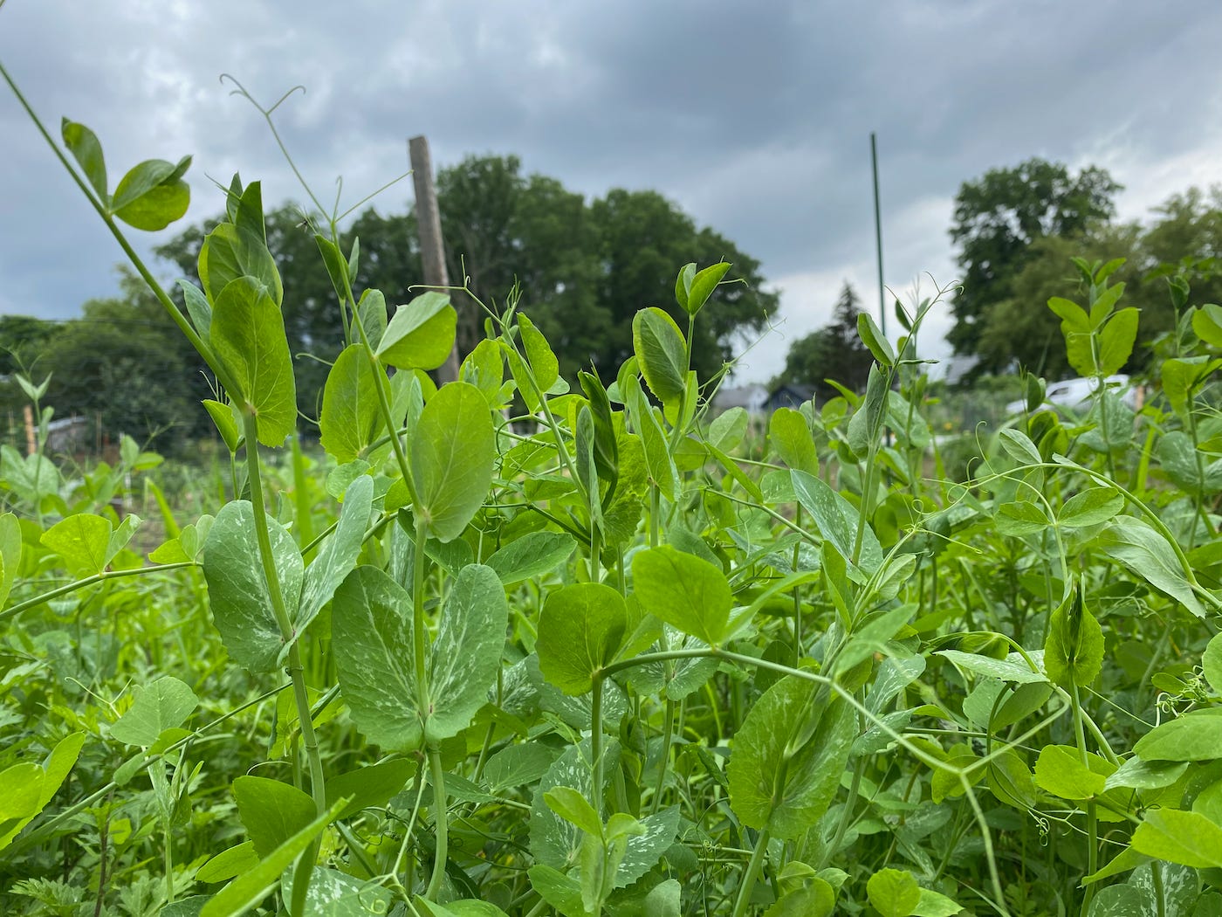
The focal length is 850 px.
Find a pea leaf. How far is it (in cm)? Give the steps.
Position in the image: (257, 356)
Endpoints: (234, 280), (283, 444)
Size in pixels = √((283 − 234)² + (444 − 280)²) = 171 px
Actual size ≈ 6.8 cm
Distance = focal length × actual size / size in pixels = 850 × 6.8 / 171 = 33.8 cm
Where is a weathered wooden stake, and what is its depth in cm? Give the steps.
Position in the image: (429, 234)
Endpoints: (417, 138), (451, 381)
Size in pixels = √((451 − 417)² + (381 − 138)²) = 245 px
Actual size ≈ 79.7 cm
Distance = focal length × actual size / size in pixels = 850 × 79.7 / 245 = 276.5 cm
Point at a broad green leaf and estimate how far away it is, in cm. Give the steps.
Position in the image: (378, 659)
Endpoints: (360, 566), (394, 749)
Size in pixels = √((394 − 360)² + (749 − 566)²) = 186 px
Actual size ≈ 7.7 cm
Distance = focal length × actual size / size in pixels = 850 × 7.7 / 186 = 35.2 cm
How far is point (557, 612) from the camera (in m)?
0.349
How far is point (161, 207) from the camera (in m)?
0.332
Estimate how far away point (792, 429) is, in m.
0.478
